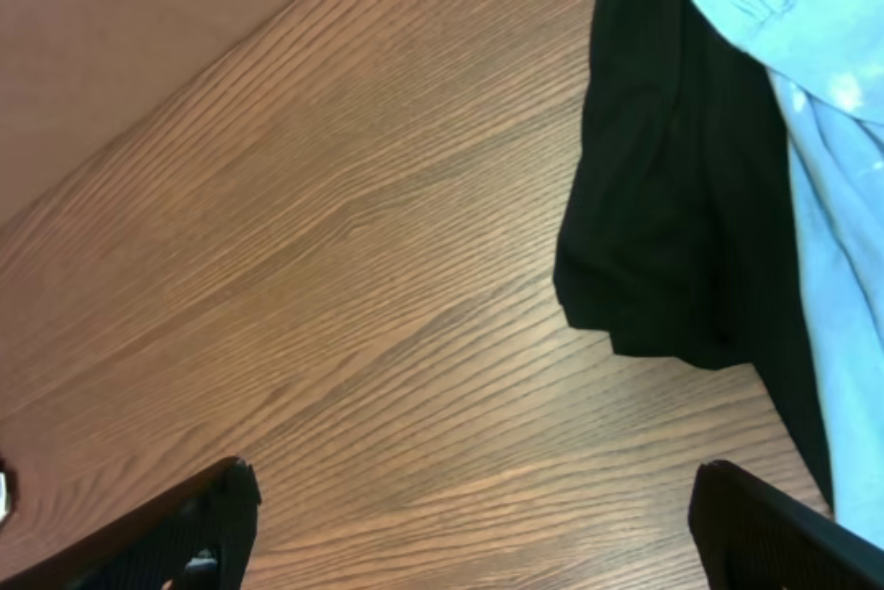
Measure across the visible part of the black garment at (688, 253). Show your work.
Real span ≈ 13.2 cm
Endpoints: (555, 271), (794, 240)
Span in the image = √((794 − 555)² + (271 − 240)²) = 241 px
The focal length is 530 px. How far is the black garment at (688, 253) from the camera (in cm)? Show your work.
Depth = focal length × real span / span in the image = 530 × 13.2 / 241 = 29.0 cm
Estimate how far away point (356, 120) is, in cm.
38.2
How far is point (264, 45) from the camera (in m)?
0.40
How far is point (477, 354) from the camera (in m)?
0.37
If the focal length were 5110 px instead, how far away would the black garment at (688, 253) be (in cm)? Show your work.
Depth = focal length × real span / span in the image = 5110 × 13.2 / 241 = 279.9 cm
